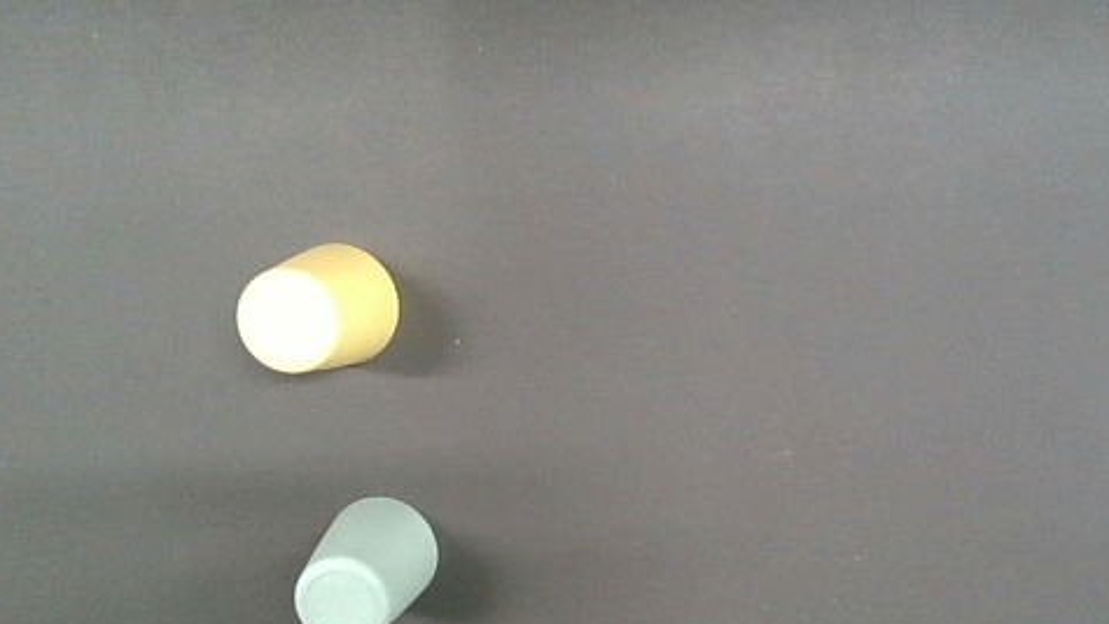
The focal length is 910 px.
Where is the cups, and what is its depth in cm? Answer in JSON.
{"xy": [365, 571], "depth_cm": 52.0}
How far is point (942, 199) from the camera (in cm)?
54.4
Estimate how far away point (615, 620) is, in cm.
61.4
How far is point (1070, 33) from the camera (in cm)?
52.1
